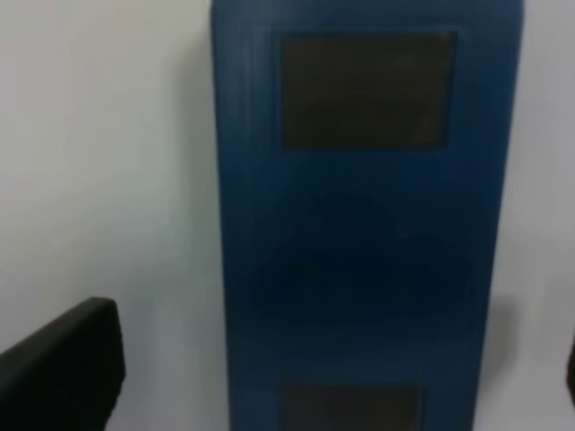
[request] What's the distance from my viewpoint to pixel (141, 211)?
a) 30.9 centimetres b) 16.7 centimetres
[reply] b
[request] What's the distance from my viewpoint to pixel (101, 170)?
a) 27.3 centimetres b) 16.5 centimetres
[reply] b
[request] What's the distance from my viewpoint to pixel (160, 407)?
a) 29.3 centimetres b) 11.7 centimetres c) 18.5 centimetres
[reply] c
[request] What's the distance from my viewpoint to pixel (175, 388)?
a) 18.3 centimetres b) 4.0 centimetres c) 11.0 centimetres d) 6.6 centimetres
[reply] a
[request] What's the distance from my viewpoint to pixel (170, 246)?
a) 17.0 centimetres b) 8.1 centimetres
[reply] a
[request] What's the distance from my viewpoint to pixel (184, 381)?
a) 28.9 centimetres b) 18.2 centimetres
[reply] b
